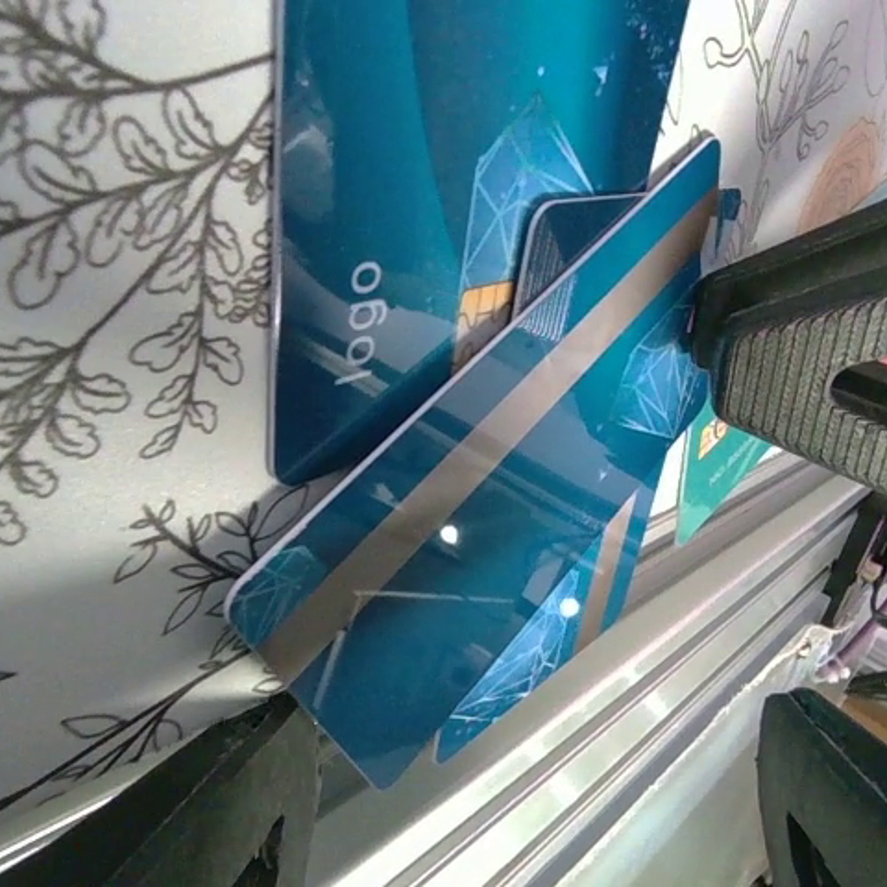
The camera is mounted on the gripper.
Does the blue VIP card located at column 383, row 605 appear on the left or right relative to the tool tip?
Looks like left.

